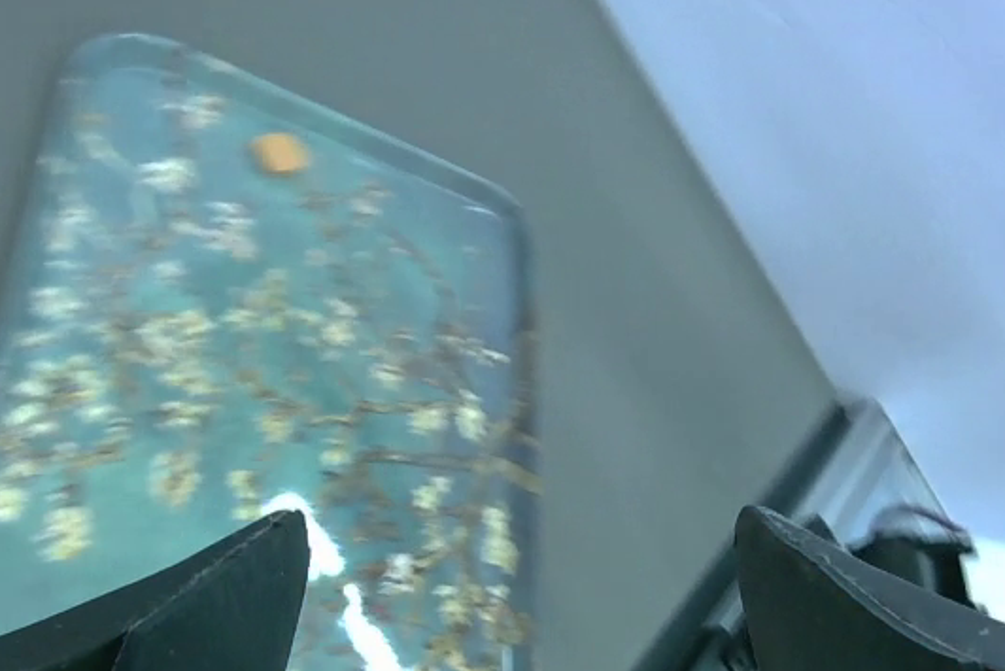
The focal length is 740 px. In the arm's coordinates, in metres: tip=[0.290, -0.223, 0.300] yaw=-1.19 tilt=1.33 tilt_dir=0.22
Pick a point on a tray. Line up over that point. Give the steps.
Tray: pixel (267, 307)
Going straight down, the gripper lands at: (210, 657)
Offset right in the picture ≈ -0.002 m
Offset up in the picture ≈ 0.196 m
Picture right, in the arm's axes = (cos(yaw), sin(yaw)) = (cos(-1.19), sin(-1.19)) = (0.372, -0.928)
Picture up, in the arm's axes = (-sin(yaw), cos(yaw)) = (0.928, 0.372)
Move = offset right · picture right + offset up · picture up = -0.002 · (0.372, -0.928) + 0.196 · (0.928, 0.372) = (0.181, 0.075) m
Target = tip + move = (0.290, -0.223) + (0.181, 0.075) = (0.471, -0.148) m
Length of the move = √(0.181² + 0.075²) = 0.196 m
Lined up before moving (within 0.02 m)? 0.196 ≥ 0.02, so no
